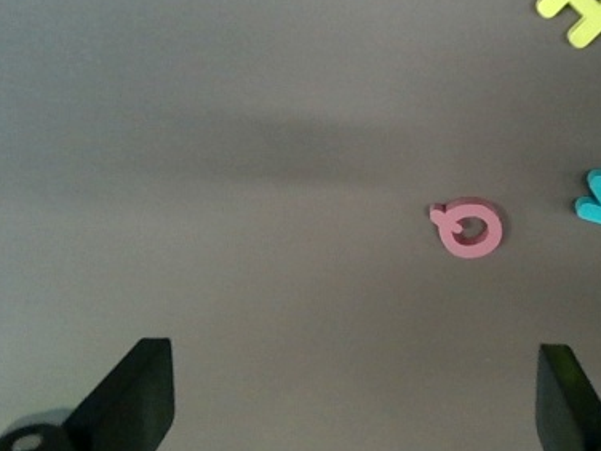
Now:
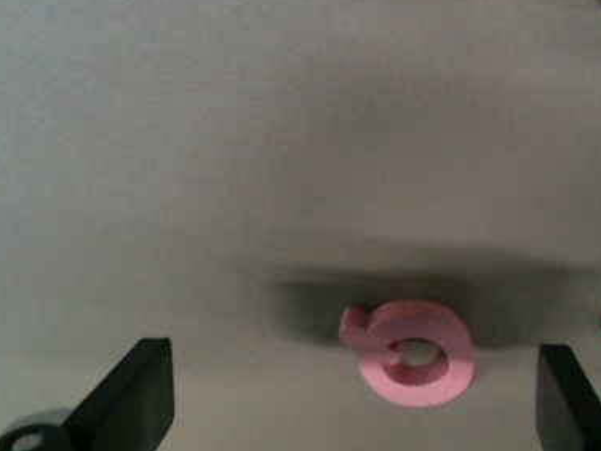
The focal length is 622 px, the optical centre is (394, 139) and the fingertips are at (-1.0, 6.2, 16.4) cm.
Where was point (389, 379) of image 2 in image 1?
[455, 241]
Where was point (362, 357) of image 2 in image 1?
[441, 229]
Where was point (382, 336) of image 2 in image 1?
[453, 217]
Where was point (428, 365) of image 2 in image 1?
[476, 232]
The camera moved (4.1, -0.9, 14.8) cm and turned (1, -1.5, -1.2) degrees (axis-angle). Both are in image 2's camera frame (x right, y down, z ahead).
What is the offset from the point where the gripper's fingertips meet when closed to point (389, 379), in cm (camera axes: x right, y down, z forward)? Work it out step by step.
Same point in image 1: (455, 241)
Lens distortion: small
Corrected for the turn = (455, 241) rotated by (-1, 1.5, 1.2) degrees = (469, 254)
Disparity in y = 254 − 379 = -125 px
Pixels from centre = 254 − 139 = 115 px
Depth = (focal length × move down − pixels from centre × move ahead) / disparity = (622 × (-0.9) − 115 × 14.8) / (-125) = (-559.8 − 1702) / (-125) = -2261.8 / (-125) = 18.1 cm
Right of the camera = (x − centre x) × depth / focal length = (389 − 394) × 18.1 / 622 = -0.1 cm
Down from the camera = (y − centre y) × depth / focal length = (379 − 139) × 18.1 / 622 = 7.0 cm
Offset = (right, down, depth) − fingertips = (-0.1, 7.0, 18.1) − (-1.0, 6.2, 16.4) = (0.9, 0.8, 1.7) cm
Would closing now pinch that exact spot? no
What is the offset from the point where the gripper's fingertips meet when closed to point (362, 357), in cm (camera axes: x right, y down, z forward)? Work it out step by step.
Same point in image 1: (441, 229)
Lens distortion: small
Corrected for the turn = (441, 229) rotated by (-1, 1.5, 1.2) degrees = (456, 241)
Disparity in y = 241 − 357 = -116 px
Pixels from centre = 241 − 139 = 102 px
Depth = (focal length × move down − pixels from centre × move ahead) / disparity = (622 × (-0.9) − 102 × 14.8) / (-116) = (-559.8 − 1509.6) / (-116) = -2069.4 / (-116) = 17.8 cm
Right of the camera = (x − centre x) × depth / focal length = (362 − 394) × 17.8 / 622 = -0.9 cm
Down from the camera = (y − centre y) × depth / focal length = (357 − 139) × 17.8 / 622 = 6.2 cm
Offset = (right, down, depth) − fingertips = (-0.9, 6.2, 17.8) − (-1.0, 6.2, 16.4) = (0.1, 0.0, 1.4) cm
Would closing now pinch that exact spot? maybe
